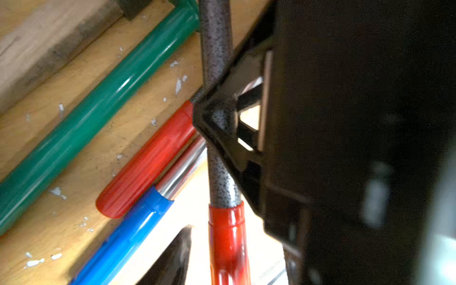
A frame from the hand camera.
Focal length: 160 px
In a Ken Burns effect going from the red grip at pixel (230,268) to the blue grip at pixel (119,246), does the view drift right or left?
left
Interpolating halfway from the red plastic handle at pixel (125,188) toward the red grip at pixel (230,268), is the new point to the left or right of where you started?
right
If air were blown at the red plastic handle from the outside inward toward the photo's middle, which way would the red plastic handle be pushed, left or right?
right
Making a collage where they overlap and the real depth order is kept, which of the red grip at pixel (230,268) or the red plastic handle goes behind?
the red plastic handle
